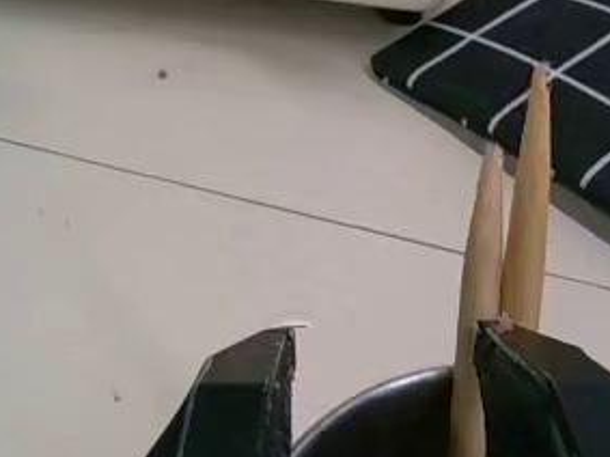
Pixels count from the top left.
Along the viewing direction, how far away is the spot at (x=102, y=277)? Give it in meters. Approximately 0.245 meters.
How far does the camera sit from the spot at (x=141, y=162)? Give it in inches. Approximately 11.0 inches.
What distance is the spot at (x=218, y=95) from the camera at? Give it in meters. Approximately 0.301 meters.
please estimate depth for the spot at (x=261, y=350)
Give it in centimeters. Approximately 8.9 centimeters.
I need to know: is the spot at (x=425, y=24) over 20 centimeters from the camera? Yep.
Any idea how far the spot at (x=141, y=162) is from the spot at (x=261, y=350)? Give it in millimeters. Approximately 199 millimeters.
